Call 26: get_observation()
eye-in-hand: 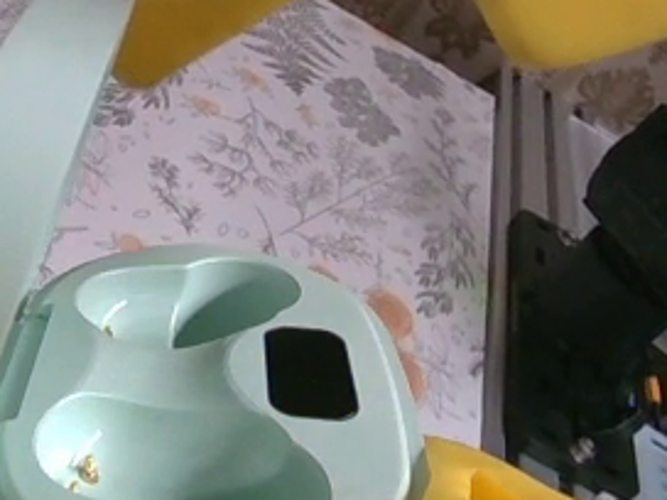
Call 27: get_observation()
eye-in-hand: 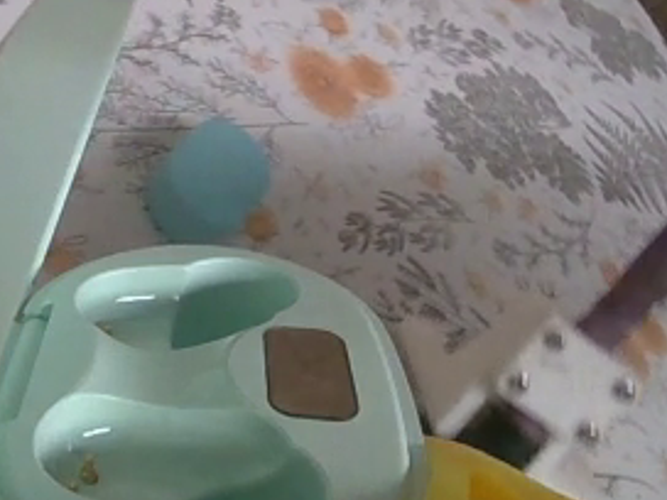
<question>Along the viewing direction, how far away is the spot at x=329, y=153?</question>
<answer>roughly 48.1 cm</answer>
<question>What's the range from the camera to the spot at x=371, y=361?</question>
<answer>roughly 9.5 cm</answer>
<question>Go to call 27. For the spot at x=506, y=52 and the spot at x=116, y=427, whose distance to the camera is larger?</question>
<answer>the spot at x=506, y=52</answer>
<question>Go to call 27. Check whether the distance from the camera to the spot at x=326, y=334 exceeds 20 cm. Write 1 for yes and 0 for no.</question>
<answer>0</answer>
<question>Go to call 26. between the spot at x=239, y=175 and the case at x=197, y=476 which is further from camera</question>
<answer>the spot at x=239, y=175</answer>
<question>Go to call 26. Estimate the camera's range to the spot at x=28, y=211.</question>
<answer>roughly 6.6 cm</answer>
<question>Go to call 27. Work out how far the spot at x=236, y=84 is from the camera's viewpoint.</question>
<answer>roughly 45.9 cm</answer>
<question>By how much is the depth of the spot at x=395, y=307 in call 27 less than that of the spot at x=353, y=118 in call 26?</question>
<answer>17.6 cm</answer>
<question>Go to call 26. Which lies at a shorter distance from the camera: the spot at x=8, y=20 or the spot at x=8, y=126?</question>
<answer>the spot at x=8, y=126</answer>
